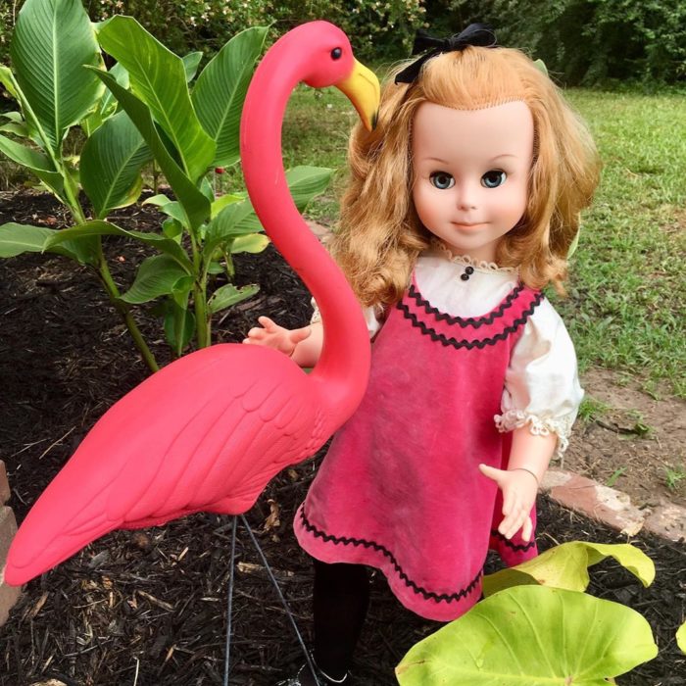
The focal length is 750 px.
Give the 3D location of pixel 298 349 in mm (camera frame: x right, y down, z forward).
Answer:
(-68, 10, 1144)

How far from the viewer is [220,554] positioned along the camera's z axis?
160 cm

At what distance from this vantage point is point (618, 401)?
213 centimetres

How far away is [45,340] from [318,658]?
1.26m

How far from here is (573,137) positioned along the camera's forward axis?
101cm

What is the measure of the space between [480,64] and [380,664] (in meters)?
1.07

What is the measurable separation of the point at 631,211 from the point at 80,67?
8.41ft

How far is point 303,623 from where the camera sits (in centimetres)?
148

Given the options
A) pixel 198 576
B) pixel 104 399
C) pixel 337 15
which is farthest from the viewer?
pixel 337 15

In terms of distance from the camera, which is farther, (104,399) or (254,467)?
(104,399)

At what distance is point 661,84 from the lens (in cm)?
695

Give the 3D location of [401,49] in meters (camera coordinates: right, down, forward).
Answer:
(0.70, -3.52, 8.96)

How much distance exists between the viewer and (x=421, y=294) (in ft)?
3.48

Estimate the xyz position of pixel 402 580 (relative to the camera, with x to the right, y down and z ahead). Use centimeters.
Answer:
(9, 36, 114)

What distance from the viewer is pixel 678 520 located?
1.68 metres

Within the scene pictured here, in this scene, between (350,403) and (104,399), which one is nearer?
(350,403)

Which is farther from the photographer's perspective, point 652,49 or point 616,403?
point 652,49

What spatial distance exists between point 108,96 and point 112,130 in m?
0.37

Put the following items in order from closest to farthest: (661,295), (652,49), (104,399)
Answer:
(104,399) → (661,295) → (652,49)

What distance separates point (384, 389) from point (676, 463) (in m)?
1.16

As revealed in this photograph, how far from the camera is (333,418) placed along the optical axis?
100 cm

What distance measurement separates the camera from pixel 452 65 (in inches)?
36.2

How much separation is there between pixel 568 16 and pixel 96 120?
269 inches
